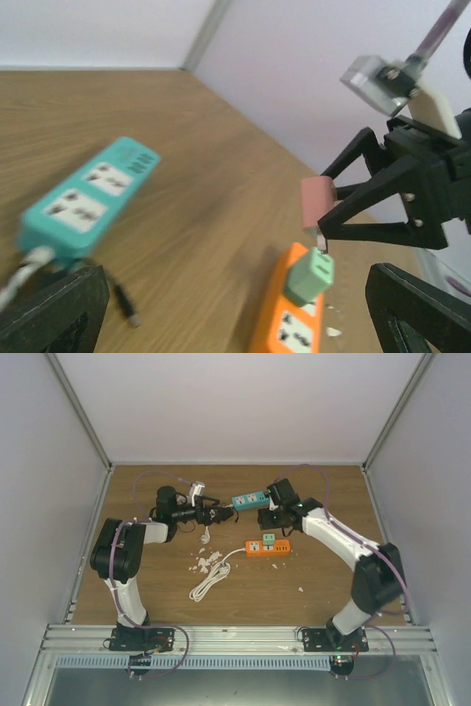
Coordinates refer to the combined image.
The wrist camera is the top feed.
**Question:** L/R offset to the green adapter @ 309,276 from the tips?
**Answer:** 6.7 cm to the right

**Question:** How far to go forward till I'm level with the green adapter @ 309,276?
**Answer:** 12.6 cm

